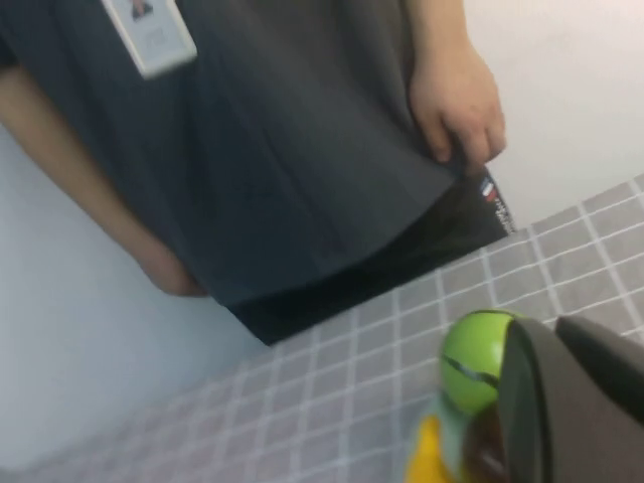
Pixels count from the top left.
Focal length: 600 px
Prompt: distance point (303, 97) and point (165, 170)
Measure in centimetres. Tell me briefly.
Response: The distance is about 14.8 centimeters.

Prompt: If I'm looking through this camera, how far away is point (351, 108)? Measure in centimetres. Tell me briefly.
Response: Around 51.3 centimeters.

Prompt: what depth is point (303, 97) at
Measure in centimetres. Tell me briefly.
Response: Approximately 49.3 centimeters.

Prompt: From this vantage point, how far off is point (165, 170)? Measure in centimetres. Tell me briefly.
Response: Its depth is about 55.0 centimeters.

Prompt: What's the distance to point (380, 81) from the camera position? Measure in centimetres. Tell me briefly.
Response: Maybe 51.2 centimeters.

Prompt: Is point (291, 125) at less than 30 centimeters from the camera? (Y/N)
Response: N

